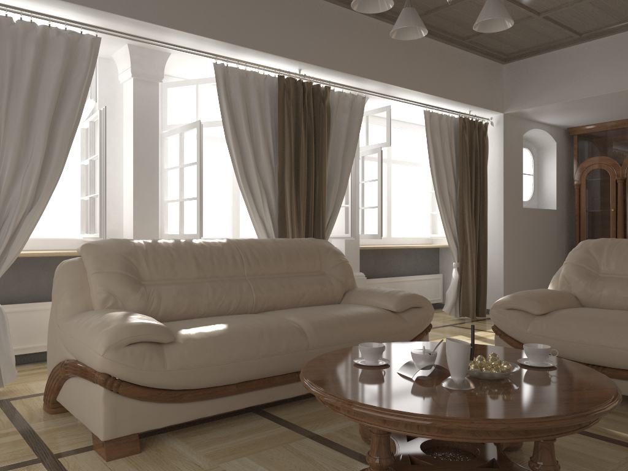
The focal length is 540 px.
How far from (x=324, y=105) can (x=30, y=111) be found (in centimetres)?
226

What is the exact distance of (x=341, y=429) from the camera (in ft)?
8.42

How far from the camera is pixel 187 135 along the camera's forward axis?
4805 mm

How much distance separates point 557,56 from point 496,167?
130 cm

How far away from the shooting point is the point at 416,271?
21.6 feet

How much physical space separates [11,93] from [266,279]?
1859 millimetres

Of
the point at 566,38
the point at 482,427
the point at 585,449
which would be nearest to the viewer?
the point at 482,427

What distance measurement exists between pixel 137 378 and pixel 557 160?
20.5ft

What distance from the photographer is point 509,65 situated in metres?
6.11

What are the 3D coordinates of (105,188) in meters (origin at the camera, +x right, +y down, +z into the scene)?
(-1.41, -0.32, 3.68)

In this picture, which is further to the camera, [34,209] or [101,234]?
[101,234]

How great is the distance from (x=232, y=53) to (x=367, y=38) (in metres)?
1.33

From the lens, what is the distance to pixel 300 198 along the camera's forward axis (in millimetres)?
4414

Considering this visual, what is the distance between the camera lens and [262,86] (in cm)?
431

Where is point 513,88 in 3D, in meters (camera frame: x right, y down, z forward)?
(2.22, -1.65, 6.08)

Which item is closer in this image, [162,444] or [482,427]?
[482,427]

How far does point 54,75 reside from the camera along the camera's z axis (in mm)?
3326

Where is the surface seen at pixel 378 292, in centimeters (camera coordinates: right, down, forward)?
(42, 37, 352)

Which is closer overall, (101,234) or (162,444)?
(162,444)

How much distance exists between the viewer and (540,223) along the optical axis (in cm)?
668

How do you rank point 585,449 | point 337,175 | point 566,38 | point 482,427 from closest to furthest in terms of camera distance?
point 482,427, point 585,449, point 337,175, point 566,38

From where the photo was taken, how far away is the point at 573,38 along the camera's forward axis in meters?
5.44

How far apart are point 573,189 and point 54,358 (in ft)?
21.8
